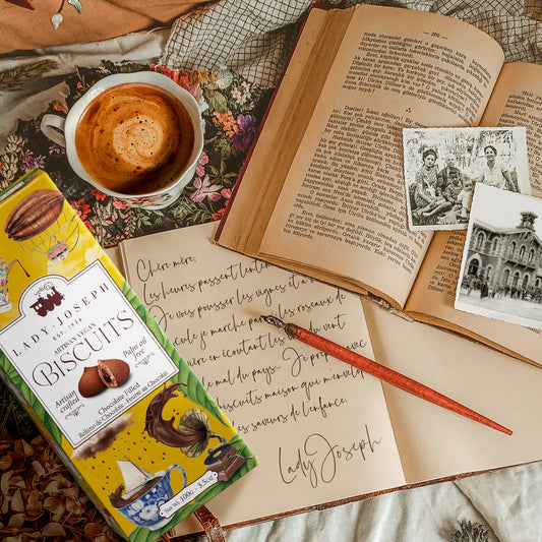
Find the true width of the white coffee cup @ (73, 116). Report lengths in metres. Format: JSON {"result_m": 0.082}
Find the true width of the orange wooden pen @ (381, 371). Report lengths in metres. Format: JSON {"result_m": 0.008}
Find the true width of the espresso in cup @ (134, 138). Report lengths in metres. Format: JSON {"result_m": 0.076}
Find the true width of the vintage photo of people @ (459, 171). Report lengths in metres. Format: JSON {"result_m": 0.085}
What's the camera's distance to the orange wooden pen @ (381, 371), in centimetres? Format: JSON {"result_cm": 55.9}
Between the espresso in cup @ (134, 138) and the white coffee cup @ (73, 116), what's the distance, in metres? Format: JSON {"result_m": 0.040}
